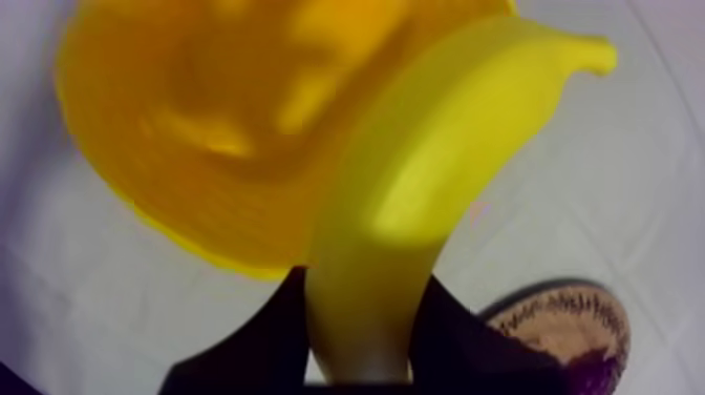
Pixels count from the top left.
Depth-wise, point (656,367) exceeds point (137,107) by 228 mm.
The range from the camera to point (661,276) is 421 mm.
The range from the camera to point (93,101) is 187 mm.
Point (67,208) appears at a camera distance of 287 mm.
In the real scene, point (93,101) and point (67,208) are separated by 156 mm, point to point.
